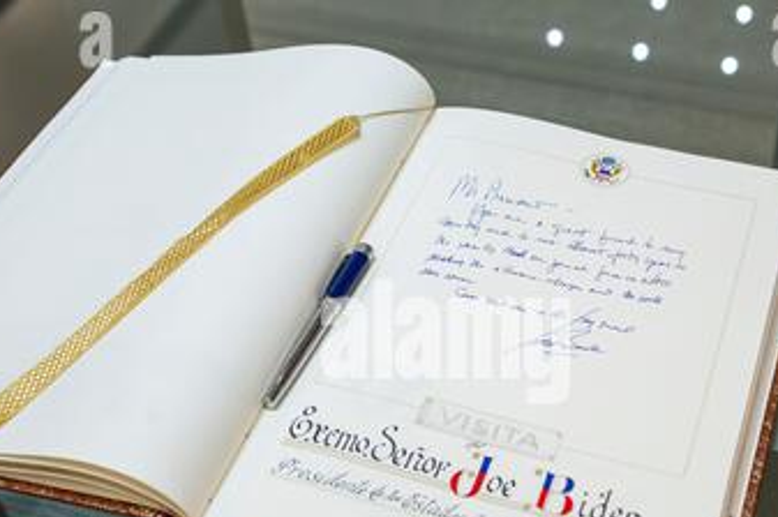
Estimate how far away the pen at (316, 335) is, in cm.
52.4
